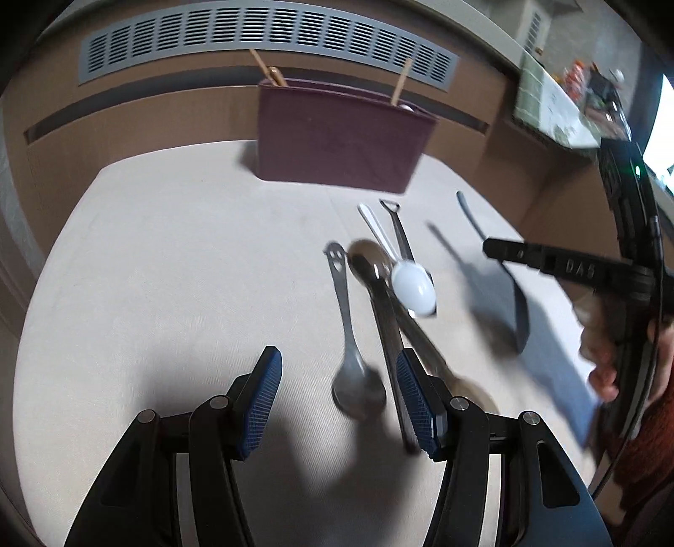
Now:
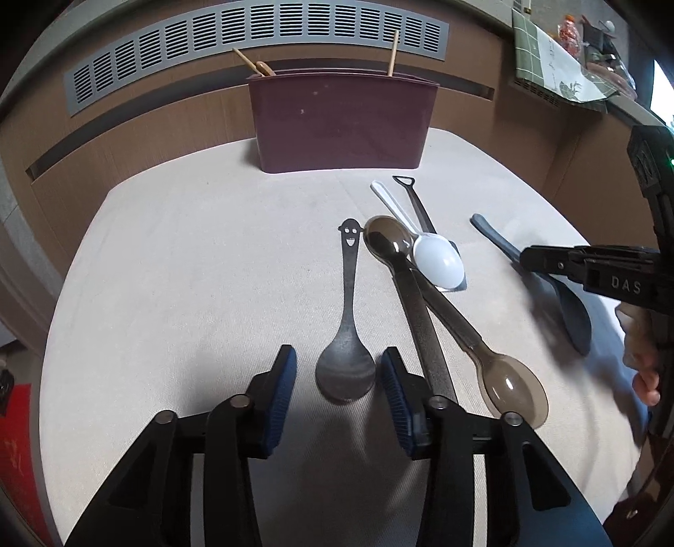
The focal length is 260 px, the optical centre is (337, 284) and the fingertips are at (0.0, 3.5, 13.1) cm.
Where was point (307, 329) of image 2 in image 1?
[290, 342]
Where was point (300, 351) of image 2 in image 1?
[283, 358]
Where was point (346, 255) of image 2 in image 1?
[330, 275]
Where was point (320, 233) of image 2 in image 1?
[308, 249]
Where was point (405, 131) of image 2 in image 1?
[398, 158]
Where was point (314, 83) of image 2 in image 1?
[321, 100]
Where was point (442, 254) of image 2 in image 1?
[418, 282]
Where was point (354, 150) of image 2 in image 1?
[348, 170]
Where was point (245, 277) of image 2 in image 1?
[234, 285]
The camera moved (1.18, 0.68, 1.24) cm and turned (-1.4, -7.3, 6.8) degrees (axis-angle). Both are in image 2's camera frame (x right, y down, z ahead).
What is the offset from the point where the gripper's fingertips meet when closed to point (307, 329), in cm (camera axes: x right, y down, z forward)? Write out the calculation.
In image 1: (290, 342)
Lens distortion: small
With the camera's turn undone = (290, 342) rotated by (1.4, 7.3, -6.8) degrees = (330, 338)
Parallax in x = 330 − 307 = 23 px
Pixels from centre = 330 − 337 = -7 px
Depth = (focal length × move right − pixels from centre × move ahead) / parallax = (260 × 1.18 − (-7) × 1.24) / 23 = (306.8 − (-8.68)) / 23 = 315.48 / 23 = 13.7 cm
Right of the camera = (x − centre x) × depth / focal length = (307 − 337) × 13.7 / 260 = -1.6 cm
Down from the camera = (y − centre y) × depth / focal length = (329 − 284) × 13.7 / 260 = 2.4 cm
From the fingertips = (right, down, depth) − fingertips = (-1.6, 2.4, 13.7) − (0.0, 3.5, 13.1) = (-1.6, -1.1, 0.6) cm
Between the fingers? maybe
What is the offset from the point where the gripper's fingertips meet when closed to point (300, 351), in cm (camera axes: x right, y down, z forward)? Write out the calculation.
In image 1: (283, 358)
Lens distortion: small
With the camera's turn undone = (283, 358) rotated by (1.4, 7.3, -6.8) degrees = (326, 354)
Parallax in x = 326 − 300 = 26 px
Pixels from centre = 326 − 337 = -11 px
Depth = (focal length × move right − pixels from centre × move ahead) / parallax = (260 × 1.18 − (-11) × 1.24) / 26 = (306.8 − (-13.64)) / 26 = 320.44 / 26 = 12.3 cm
Right of the camera = (x − centre x) × depth / focal length = (300 − 337) × 12.3 / 260 = -1.8 cm
Down from the camera = (y − centre y) × depth / focal length = (351 − 284) × 12.3 / 260 = 3.2 cm
From the fingertips = (right, down, depth) − fingertips = (-1.8, 3.2, 12.3) − (0.0, 3.5, 13.1) = (-1.8, -0.3, -0.8) cm
Between the fingers? yes
